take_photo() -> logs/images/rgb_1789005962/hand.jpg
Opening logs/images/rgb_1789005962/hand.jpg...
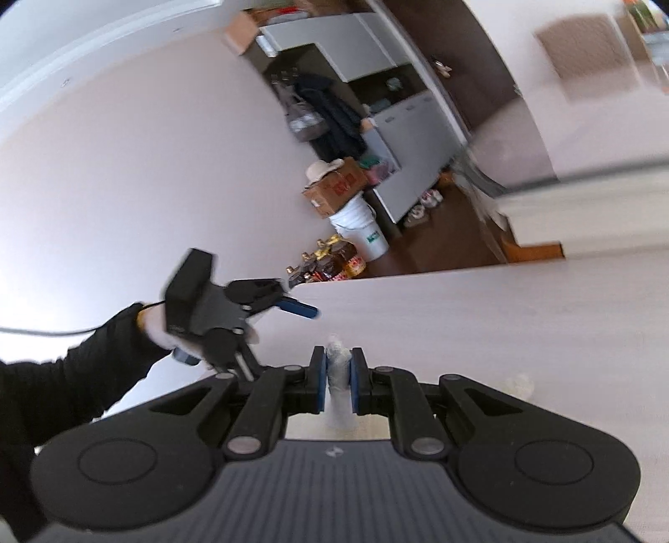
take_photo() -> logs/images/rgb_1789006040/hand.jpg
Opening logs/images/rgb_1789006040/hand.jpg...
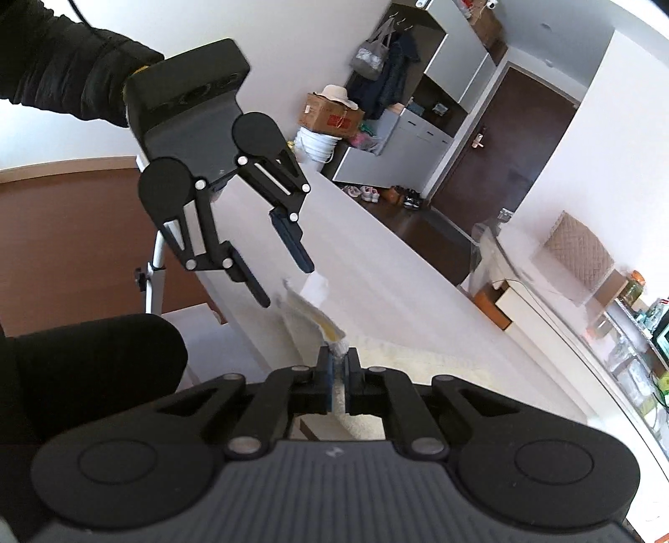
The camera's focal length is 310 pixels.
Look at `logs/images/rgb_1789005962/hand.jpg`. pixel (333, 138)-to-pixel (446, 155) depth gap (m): 0.49
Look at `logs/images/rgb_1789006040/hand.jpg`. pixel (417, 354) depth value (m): 0.31
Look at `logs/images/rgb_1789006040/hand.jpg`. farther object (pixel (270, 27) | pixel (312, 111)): pixel (312, 111)
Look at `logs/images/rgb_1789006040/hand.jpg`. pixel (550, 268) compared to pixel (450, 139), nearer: pixel (550, 268)
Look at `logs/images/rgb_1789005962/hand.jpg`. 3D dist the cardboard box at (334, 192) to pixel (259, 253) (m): 0.67
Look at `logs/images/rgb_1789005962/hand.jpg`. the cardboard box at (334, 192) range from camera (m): 2.09
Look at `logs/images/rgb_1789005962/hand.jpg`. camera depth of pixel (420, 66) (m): 2.66
